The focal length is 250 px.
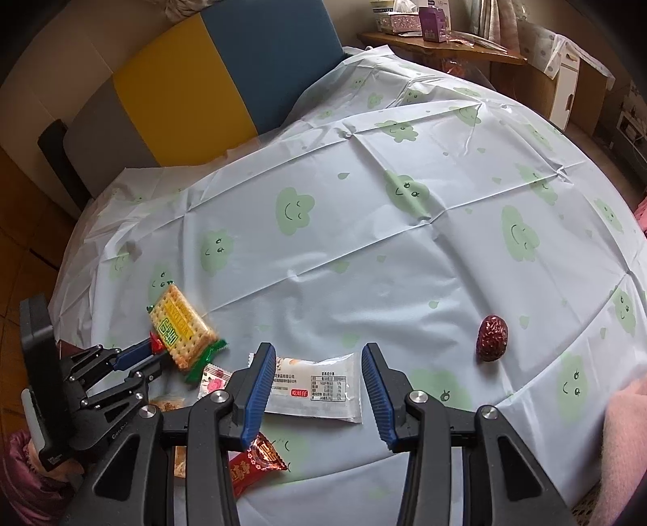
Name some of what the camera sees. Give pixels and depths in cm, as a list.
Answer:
- white sachet (320, 387): 16.2 cm
- cracker pack (180, 328): 20.6 cm

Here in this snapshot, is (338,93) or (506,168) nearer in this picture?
(506,168)

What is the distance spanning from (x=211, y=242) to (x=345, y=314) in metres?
0.176

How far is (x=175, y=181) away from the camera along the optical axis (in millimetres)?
630

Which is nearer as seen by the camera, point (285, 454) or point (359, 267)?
point (285, 454)

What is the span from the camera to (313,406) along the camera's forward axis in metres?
0.157

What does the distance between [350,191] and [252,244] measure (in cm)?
11.6

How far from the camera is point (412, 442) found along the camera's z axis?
2.40 inches

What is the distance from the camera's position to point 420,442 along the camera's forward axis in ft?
0.179

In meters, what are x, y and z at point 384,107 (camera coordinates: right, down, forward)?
(0.139, -0.365, 0.410)

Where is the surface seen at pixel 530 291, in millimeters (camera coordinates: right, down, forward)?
(179, 8, 152)

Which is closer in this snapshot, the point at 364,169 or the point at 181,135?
the point at 364,169

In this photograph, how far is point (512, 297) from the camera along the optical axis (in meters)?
0.156

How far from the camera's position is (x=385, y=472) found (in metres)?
0.129

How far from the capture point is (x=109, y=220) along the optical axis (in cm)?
43.0

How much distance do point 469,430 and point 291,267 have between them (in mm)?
189

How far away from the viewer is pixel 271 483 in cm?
14.1

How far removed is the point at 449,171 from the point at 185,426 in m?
0.300
